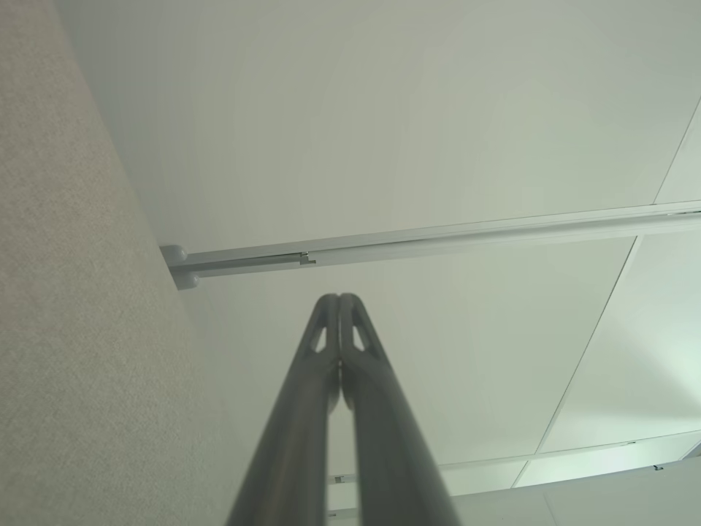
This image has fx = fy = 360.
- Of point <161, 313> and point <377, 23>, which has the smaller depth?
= point <161, 313>
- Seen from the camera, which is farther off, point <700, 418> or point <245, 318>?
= point <700, 418>
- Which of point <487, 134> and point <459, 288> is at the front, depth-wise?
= point <487, 134>
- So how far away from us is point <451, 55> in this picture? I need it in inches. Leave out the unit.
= 23
